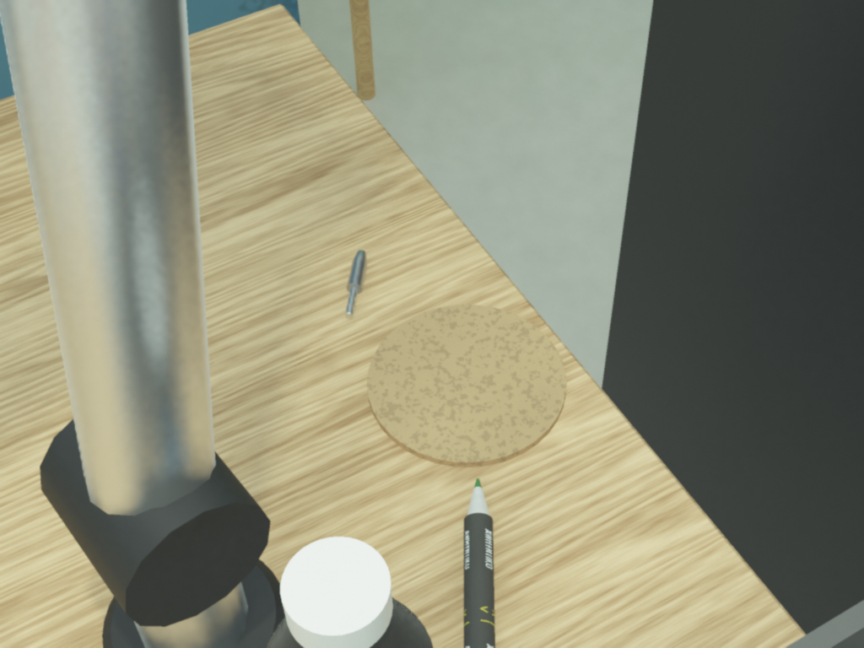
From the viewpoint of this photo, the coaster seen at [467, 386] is 59 centimeters away.
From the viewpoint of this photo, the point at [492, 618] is 51 centimeters away.
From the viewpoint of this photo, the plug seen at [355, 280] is 63 centimeters away.
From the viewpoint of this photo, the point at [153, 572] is 39 centimeters away.
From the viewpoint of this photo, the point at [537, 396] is 59 centimeters away.
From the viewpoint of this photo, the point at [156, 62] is 29 centimeters away.
